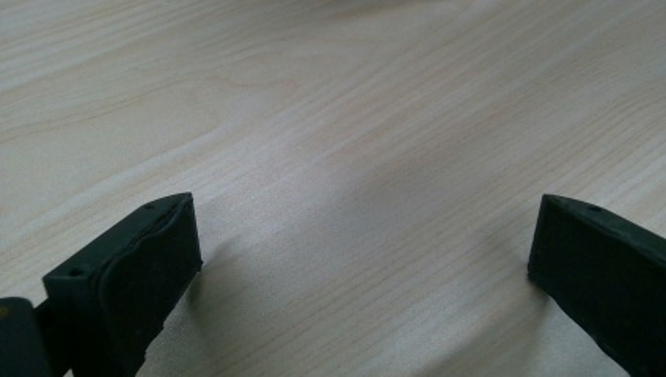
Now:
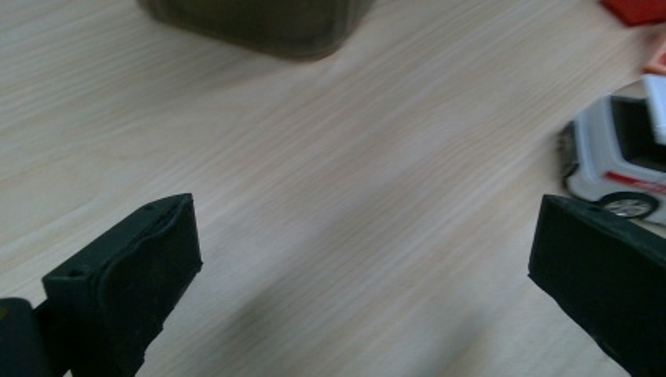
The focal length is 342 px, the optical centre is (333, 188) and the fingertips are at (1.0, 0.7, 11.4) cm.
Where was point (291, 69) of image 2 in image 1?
[427, 2]
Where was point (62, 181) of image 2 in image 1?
[182, 106]
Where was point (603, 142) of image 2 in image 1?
out of view
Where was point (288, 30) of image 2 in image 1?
out of view
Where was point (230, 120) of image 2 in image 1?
[361, 54]
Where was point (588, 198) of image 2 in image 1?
out of view
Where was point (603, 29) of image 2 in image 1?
out of view
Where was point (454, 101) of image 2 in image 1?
[628, 50]
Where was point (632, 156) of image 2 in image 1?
out of view
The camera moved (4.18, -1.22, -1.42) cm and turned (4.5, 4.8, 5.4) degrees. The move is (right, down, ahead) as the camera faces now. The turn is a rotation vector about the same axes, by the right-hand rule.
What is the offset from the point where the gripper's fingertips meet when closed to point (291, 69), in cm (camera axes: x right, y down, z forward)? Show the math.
Match in image 1: (427, 2)
Lens distortion: small
Without the rotation = (427, 2) rotated by (-4.5, -4.8, -5.4) degrees = (378, 32)
Shift in x = 378 - 291 = 87 px
Pixels from centre = 378 - 333 = 45 px
Depth = (focal length * move right - pixels from centre * move ahead) / shift = (342 * 4.18 - 45 * (-1.42)) / 87 = (1429.56 - (-63.9)) / 87 = 1493.46 / 87 = 17.2 cm
Right of the camera = (x - centre x) * depth / focal length = (291 - 333) * 17.2 / 342 = -2.1 cm
Down from the camera = (y - centre y) * depth / focal length = (69 - 188) * 17.2 / 342 = -6.0 cm
Offset = (right, down, depth) - fingertips = (-2.1, -6.0, 17.2) - (1.0, 0.7, 11.4) = (-3.1, -6.7, 5.8) cm
Between the fingers? no
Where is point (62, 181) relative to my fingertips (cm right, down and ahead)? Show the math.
Match in image 1: (182, 106)
Lens distortion: small
Without the rotation = (182, 106) rotated by (-4.5, -4.8, -5.4) degrees = (143, 147)
Shift in x = 143 - 62 = 81 px
Pixels from centre = 143 - 333 = -190 px
Depth = (focal length * move right - pixels from centre * move ahead) / shift = (342 * 4.18 - (-190) * (-1.42)) / 81 = (1429.56 - 269.8) / 81 = 1159.76 / 81 = 14.3 cm
Right of the camera: about -11.5 cm
Down from the camera: about -0.3 cm
Offset = (right, down, depth) - fingertips = (-11.5, -0.3, 14.3) - (1.0, 0.7, 11.4) = (-12.5, -1.0, 2.9) cm
Between the fingers? no
